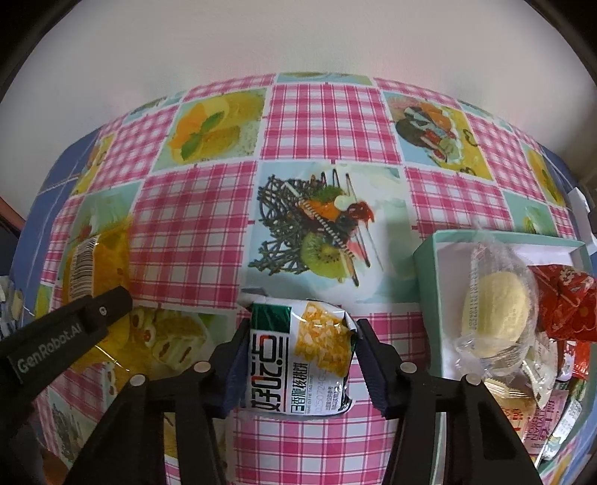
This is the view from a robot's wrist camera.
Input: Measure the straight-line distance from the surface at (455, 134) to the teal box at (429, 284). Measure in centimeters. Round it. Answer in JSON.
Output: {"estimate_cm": 20}
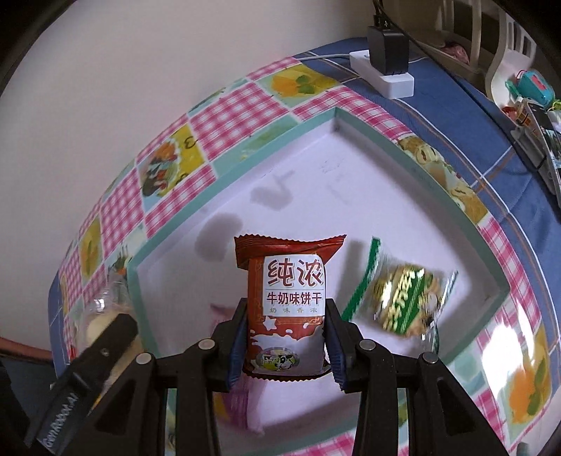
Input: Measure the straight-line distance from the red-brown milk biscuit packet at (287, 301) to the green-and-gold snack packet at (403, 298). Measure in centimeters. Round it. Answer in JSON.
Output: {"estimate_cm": 8}
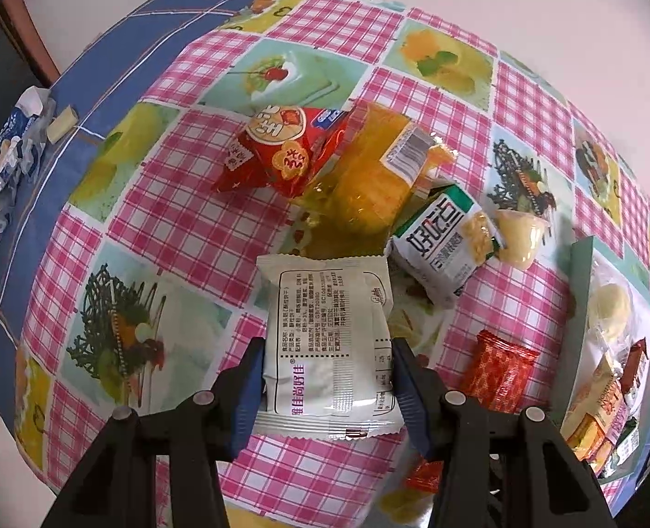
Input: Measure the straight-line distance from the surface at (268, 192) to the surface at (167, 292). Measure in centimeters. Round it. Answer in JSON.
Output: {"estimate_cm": 9}
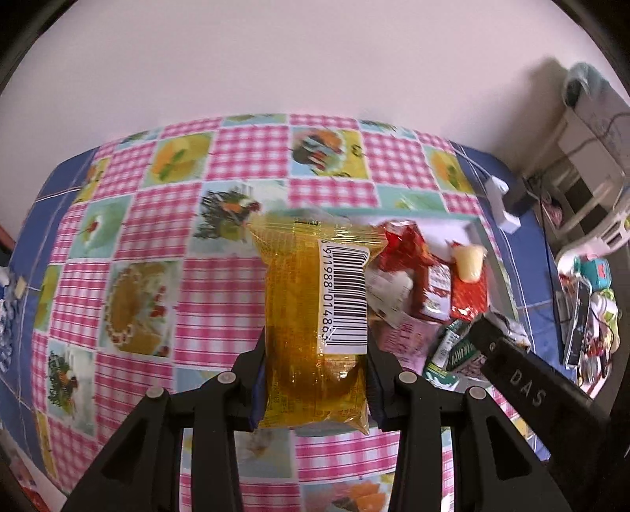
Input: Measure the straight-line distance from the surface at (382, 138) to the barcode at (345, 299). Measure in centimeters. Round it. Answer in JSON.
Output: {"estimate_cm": 39}
